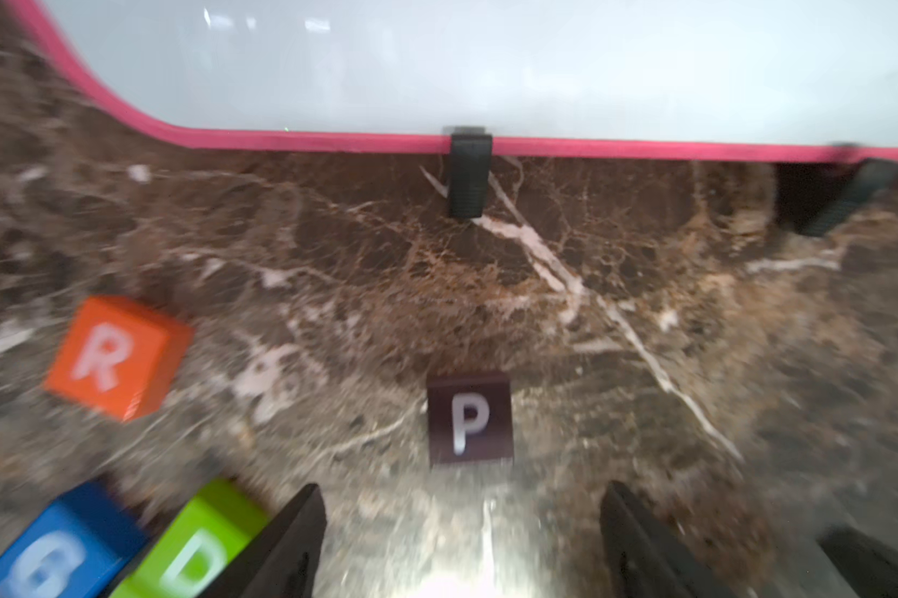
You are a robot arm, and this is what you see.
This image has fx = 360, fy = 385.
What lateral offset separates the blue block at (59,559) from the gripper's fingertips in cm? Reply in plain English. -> Laterally, the blue block at (59,559) lies away from the gripper tips by 12.8 cm to the left.
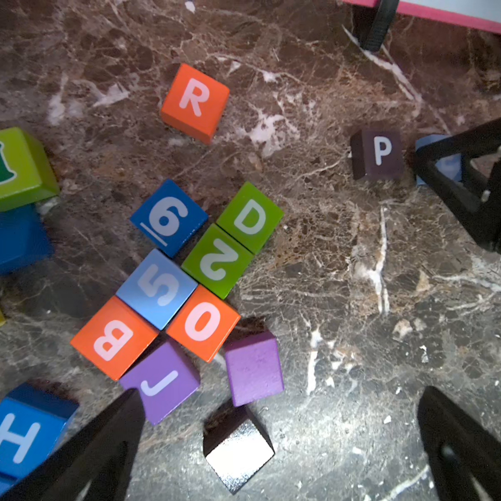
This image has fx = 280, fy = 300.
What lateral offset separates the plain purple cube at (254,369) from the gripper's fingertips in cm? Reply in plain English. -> Laterally, the plain purple cube at (254,369) lies away from the gripper tips by 1.4 cm to the left.
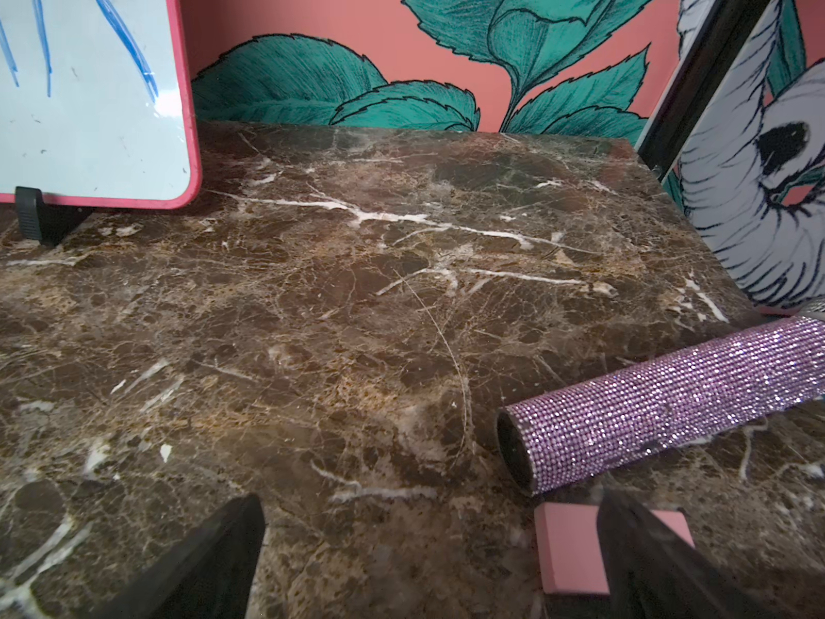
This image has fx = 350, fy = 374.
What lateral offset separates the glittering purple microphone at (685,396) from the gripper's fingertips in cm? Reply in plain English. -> Laterally, the glittering purple microphone at (685,396) lies away from the gripper tips by 12.0 cm to the right.
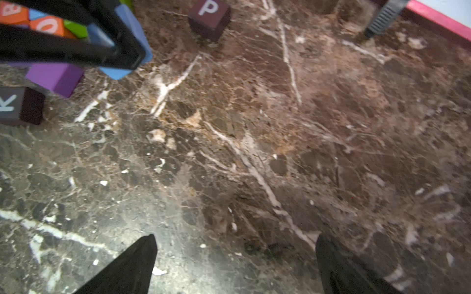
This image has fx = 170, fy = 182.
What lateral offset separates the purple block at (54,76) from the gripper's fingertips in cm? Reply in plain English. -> Laterally, the purple block at (54,76) lies away from the gripper tips by 15.9 cm to the left.
